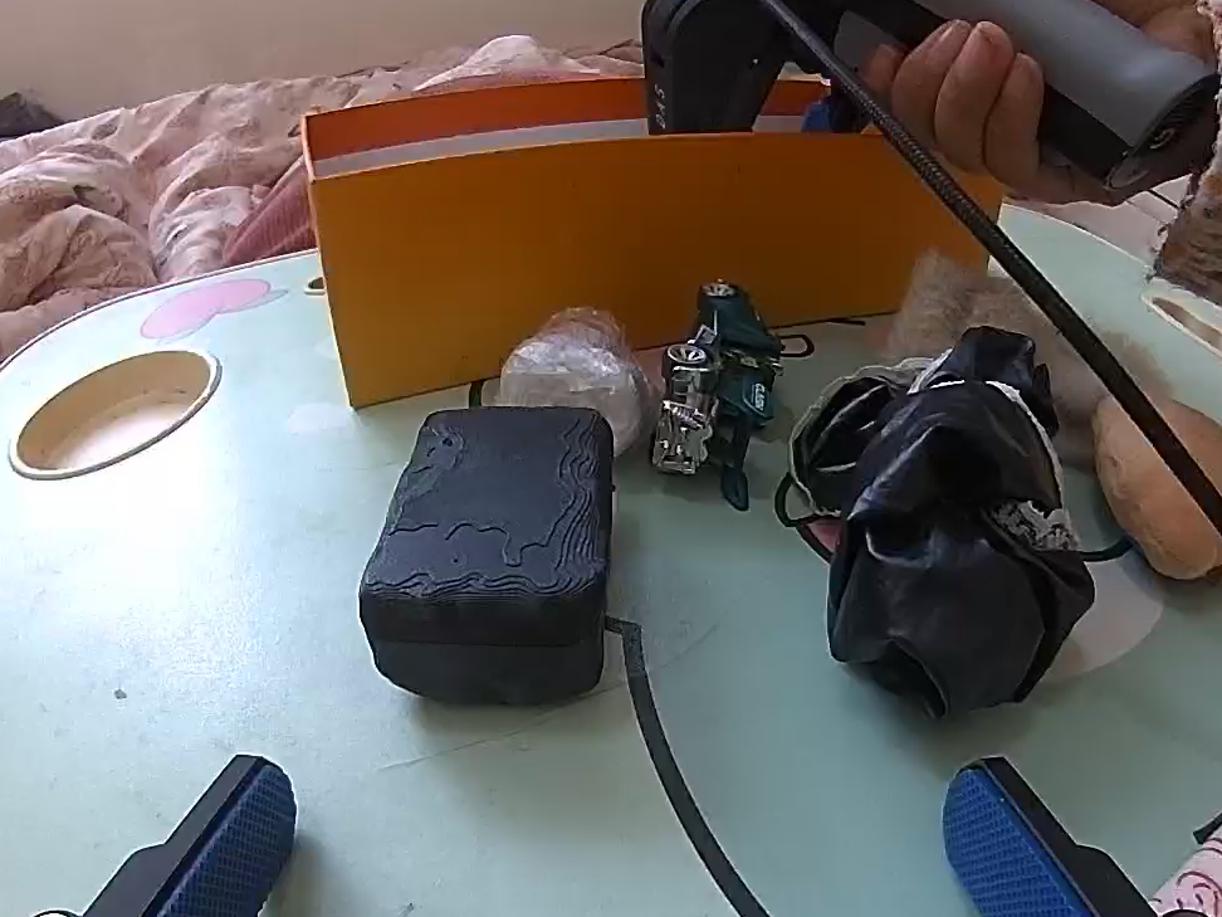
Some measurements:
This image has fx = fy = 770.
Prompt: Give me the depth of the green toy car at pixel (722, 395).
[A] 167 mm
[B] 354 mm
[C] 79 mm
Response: [A] 167 mm

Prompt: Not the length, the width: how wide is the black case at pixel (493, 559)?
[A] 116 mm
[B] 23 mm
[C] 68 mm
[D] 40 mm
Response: [D] 40 mm

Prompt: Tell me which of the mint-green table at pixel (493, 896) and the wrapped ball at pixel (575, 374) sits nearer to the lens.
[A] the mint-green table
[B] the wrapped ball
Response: [A] the mint-green table

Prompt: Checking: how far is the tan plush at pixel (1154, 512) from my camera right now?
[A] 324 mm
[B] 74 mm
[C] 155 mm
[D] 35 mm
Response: [C] 155 mm

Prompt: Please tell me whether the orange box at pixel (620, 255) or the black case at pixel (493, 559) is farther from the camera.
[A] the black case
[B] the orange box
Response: [B] the orange box

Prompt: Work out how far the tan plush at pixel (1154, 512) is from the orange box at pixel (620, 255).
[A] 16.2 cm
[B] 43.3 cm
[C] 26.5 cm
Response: [A] 16.2 cm

